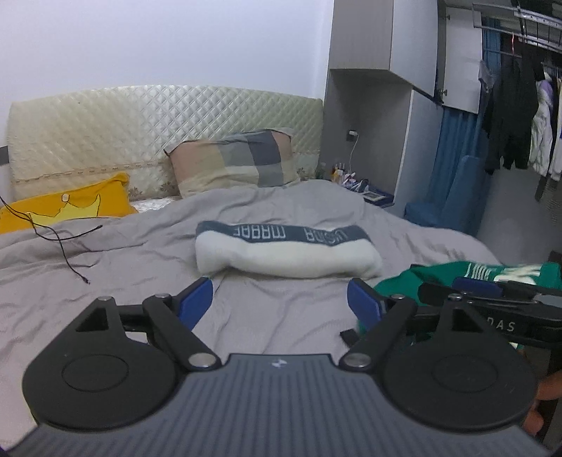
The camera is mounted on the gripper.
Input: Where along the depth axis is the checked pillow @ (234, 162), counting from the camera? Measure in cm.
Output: 124.6 centimetres.
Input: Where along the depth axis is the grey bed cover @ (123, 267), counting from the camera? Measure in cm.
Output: 56.5 centimetres.
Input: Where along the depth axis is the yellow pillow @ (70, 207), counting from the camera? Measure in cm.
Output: 77.2 centimetres.
